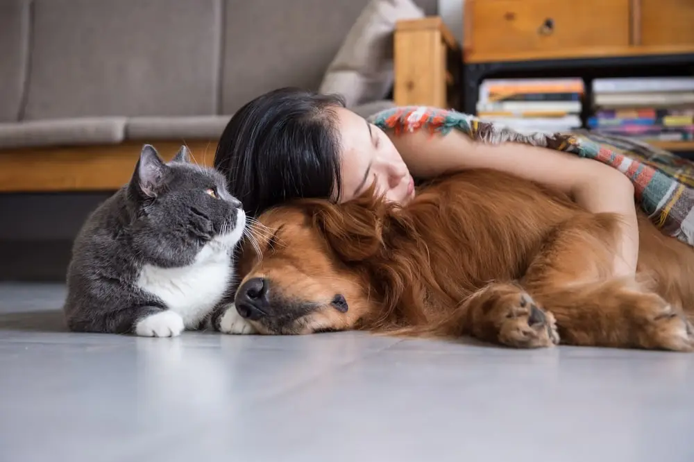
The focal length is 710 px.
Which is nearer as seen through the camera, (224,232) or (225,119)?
(224,232)

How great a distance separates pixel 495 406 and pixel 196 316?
2.51 feet

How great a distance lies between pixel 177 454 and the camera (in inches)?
20.9

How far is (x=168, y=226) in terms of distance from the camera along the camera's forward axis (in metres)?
1.20

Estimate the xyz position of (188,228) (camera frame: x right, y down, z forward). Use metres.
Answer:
(-0.27, 0.00, 1.22)

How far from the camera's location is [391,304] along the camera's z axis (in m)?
1.26

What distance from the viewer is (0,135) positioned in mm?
2973

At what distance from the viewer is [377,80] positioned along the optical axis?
284 cm

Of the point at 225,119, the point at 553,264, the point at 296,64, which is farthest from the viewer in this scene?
the point at 296,64

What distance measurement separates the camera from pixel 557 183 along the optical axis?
144 centimetres

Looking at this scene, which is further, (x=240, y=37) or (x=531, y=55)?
(x=240, y=37)

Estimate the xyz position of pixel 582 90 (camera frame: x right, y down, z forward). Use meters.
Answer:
(0.97, -0.58, 2.91)

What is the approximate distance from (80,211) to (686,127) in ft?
10.8

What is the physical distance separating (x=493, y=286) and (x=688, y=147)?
208 cm

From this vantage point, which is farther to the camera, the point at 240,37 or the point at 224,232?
the point at 240,37

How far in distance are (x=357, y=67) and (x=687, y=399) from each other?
2252 millimetres

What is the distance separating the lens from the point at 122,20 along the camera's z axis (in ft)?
13.3

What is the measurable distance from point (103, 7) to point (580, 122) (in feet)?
9.11

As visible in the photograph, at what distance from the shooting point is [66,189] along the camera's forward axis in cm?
295

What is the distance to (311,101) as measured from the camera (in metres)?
1.49

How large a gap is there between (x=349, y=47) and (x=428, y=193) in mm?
1547

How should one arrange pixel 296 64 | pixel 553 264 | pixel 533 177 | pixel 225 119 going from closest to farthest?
1. pixel 553 264
2. pixel 533 177
3. pixel 225 119
4. pixel 296 64

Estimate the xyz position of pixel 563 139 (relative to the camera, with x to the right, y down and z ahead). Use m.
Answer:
(0.46, -0.19, 1.50)
